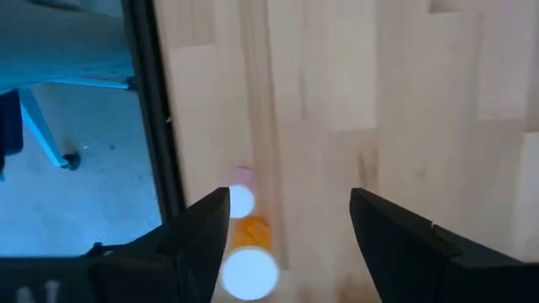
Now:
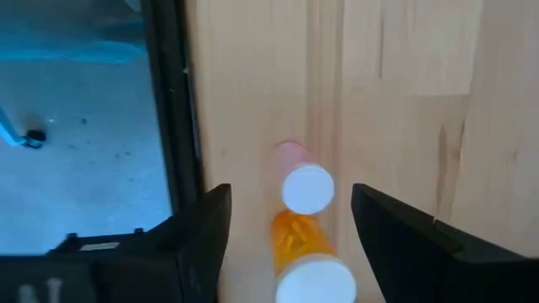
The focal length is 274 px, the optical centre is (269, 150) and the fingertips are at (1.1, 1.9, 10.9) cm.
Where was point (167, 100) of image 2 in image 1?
[156, 142]
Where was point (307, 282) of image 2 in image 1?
[243, 266]
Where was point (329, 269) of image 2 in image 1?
[256, 257]
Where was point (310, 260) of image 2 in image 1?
[244, 251]
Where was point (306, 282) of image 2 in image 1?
[241, 266]
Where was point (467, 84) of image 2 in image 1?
[374, 120]
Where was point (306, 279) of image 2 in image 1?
[242, 264]
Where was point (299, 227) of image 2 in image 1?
[253, 231]
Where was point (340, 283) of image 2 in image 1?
[265, 268]
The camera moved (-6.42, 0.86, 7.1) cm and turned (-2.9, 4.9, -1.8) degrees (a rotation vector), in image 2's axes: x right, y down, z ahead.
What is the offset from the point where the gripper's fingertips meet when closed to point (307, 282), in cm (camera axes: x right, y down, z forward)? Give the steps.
Same point in image 1: (243, 266)
Lens distortion: small
With the camera's turn undone = (243, 266) rotated by (2.9, -4.9, 1.8) degrees = (216, 250)
Disparity in x = 216 − 307 = -91 px
Pixels from centre = 216 − 269 = -53 px
Depth = (focal length × move right − pixels from centre × move ahead) ÷ disparity = (274 × (-6.42) − (-53) × 7.1) ÷ (-91) = (-1759.08 − (-376.3)) ÷ (-91) = -1382.78 ÷ (-91) = 15.2 cm
Right of the camera = (x − centre x) × depth ÷ focal length = (307 − 269) × 15.2 ÷ 274 = 2.1 cm
Down from the camera = (y − centre y) × depth ÷ focal length = (282 − 150) × 15.2 ÷ 274 = 7.3 cm
From the fingertips = (right, down, depth) − fingertips = (2.1, 7.3, 15.2) − (1.1, 1.9, 10.9) = (1.0, 5.4, 4.3) cm
Between the fingers? no
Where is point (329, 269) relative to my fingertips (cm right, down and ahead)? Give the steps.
Same point in image 1: (256, 257)
Lens distortion: small
With the camera's turn undone = (256, 257) rotated by (2.9, -4.9, 1.8) degrees = (230, 241)
Disparity in x = 230 − 329 = -99 px
Pixels from centre = 230 − 269 = -39 px
Depth = (focal length × move right − pixels from centre × move ahead) ÷ disparity = (274 × (-6.42) − (-39) × 7.1) ÷ (-99) = (-1759.08 − (-276.9)) ÷ (-99) = -1482.18 ÷ (-99) = 15.0 cm
Right of the camera = (x − centre x) × depth ÷ focal length = (329 − 269) × 15.0 ÷ 274 = 3.3 cm
Down from the camera = (y − centre y) × depth ÷ focal length = (269 − 150) × 15.0 ÷ 274 = 6.5 cm
From the fingertips = (right, down, depth) − fingertips = (3.3, 6.5, 15.0) − (1.1, 1.9, 10.9) = (2.2, 4.6, 4.1) cm
Between the fingers? no
